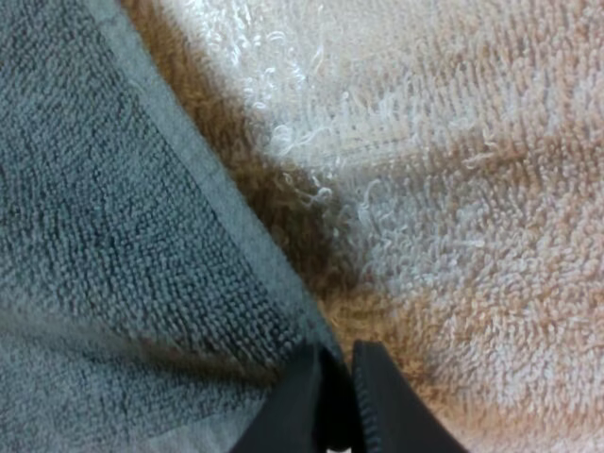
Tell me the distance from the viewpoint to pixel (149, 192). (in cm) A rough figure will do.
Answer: 13cm
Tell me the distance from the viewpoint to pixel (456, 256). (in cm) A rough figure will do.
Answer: 13cm
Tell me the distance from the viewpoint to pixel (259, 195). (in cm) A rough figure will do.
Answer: 14cm
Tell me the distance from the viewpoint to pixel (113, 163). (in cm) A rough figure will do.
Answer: 13cm
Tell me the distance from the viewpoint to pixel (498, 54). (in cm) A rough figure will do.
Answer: 12cm
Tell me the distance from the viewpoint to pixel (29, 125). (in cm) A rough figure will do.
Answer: 14cm
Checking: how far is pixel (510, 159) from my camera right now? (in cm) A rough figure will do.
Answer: 12cm
